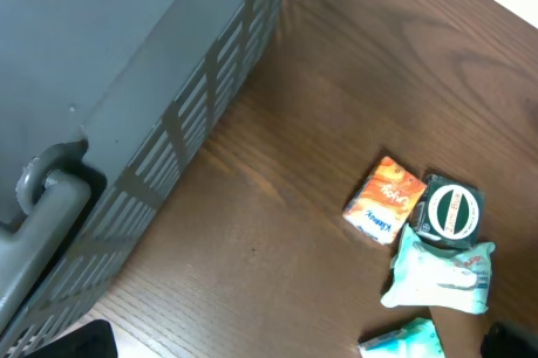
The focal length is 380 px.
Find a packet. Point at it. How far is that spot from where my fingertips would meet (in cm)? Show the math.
Where the fingertips would meet: pixel (292, 343), depth ≈ 9.5 cm
Packet: pixel (442, 276), depth ≈ 36.5 cm
Forward = object depth - fingertip depth = 36.5 - 9.5 = 27.0 cm
Right of the fingertips ≈ 14.1 cm
Down from the fingertips ≈ 3.1 cm
Distance = √(forward² + right² + down²) = √(27.0² + 14.1² + 3.1²) = 30.6 cm
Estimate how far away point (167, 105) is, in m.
0.11
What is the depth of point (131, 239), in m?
0.29
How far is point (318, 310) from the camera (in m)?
0.38
